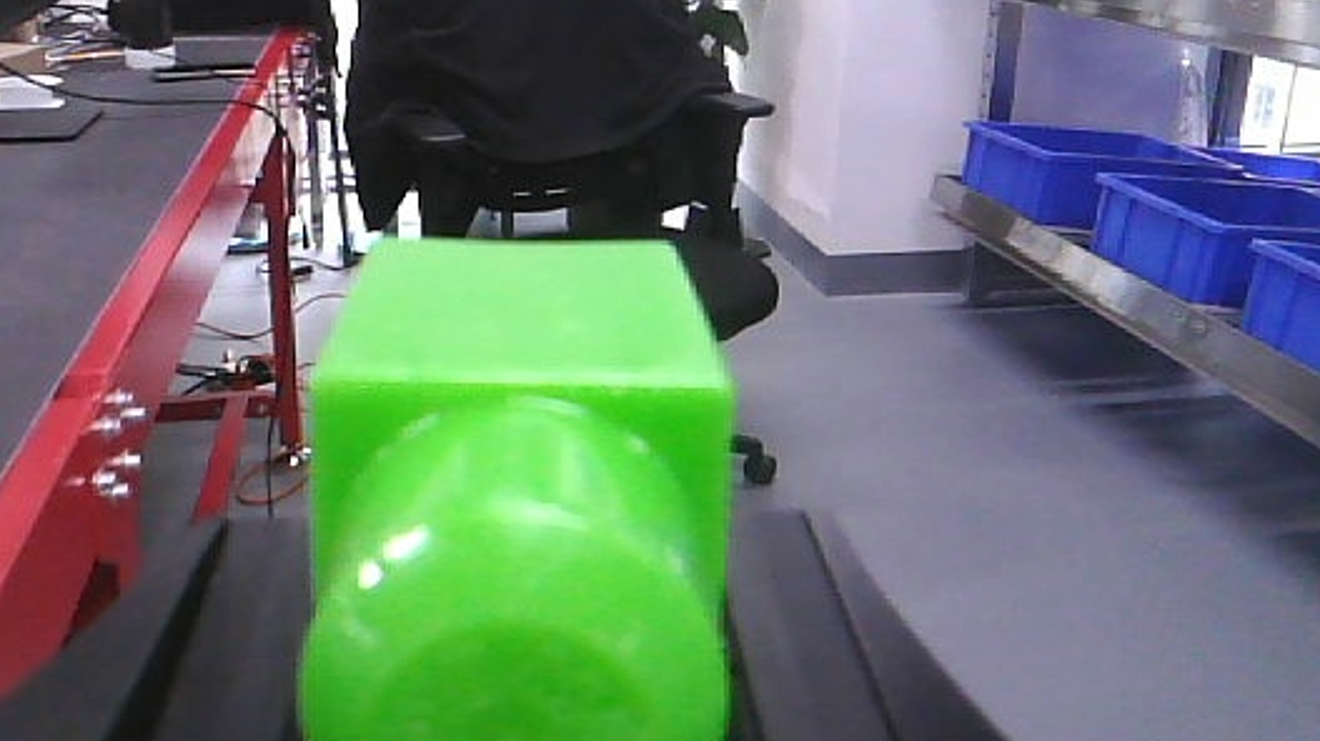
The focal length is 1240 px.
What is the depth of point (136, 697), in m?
0.09
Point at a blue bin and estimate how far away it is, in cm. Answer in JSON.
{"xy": [1180, 234], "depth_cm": 222.9}
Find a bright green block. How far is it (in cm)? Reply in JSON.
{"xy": [512, 687], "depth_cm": 7.8}
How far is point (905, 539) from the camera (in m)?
2.08
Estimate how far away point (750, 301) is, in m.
2.02
